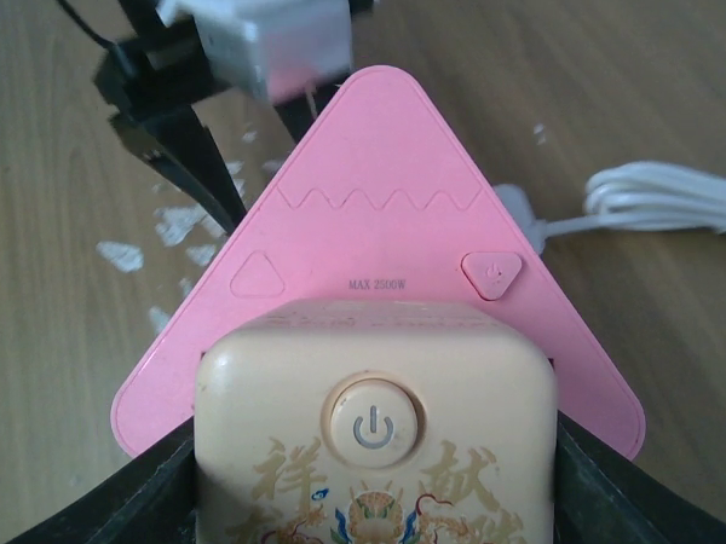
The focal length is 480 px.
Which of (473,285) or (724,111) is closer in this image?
(473,285)

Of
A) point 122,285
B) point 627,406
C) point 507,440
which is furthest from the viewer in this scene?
point 122,285

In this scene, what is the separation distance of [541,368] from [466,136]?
0.905 feet

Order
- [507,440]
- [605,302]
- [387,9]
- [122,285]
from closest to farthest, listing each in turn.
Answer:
[507,440], [605,302], [122,285], [387,9]

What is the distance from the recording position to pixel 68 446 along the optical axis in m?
0.260

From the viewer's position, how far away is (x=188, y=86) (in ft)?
0.651

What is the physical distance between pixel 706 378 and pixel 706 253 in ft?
0.251

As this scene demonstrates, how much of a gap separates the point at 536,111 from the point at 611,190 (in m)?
0.091

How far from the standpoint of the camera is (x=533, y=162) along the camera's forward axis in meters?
0.310

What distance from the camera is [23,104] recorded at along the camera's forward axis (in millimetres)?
370

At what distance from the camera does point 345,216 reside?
0.133 metres

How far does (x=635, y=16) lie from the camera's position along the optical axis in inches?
14.02

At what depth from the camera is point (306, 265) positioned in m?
0.133

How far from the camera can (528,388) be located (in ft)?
0.236

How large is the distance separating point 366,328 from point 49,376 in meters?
0.276

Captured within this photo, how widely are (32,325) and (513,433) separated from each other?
31.5 cm

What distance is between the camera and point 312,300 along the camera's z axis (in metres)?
0.127

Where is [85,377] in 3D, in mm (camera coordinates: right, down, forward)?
(-161, 61, 275)

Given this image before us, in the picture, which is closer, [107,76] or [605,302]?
[107,76]

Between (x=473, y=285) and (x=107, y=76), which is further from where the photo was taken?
(x=107, y=76)

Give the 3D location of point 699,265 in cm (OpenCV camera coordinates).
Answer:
(19.8, -0.4, 27.2)

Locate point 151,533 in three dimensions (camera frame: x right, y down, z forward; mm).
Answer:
(-31, 39, 70)

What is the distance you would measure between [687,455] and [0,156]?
48.0cm
